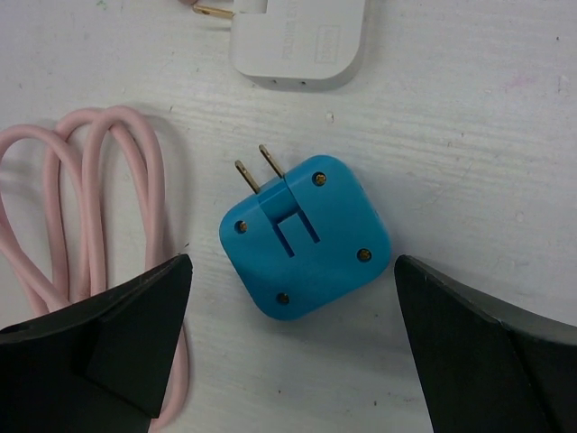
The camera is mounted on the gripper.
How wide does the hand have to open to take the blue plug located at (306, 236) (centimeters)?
6.4cm.
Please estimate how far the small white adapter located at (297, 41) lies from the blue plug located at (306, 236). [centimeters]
7.8cm.
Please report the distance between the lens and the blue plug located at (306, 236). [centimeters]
14.7cm.
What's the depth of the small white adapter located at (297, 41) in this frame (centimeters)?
14.0cm.
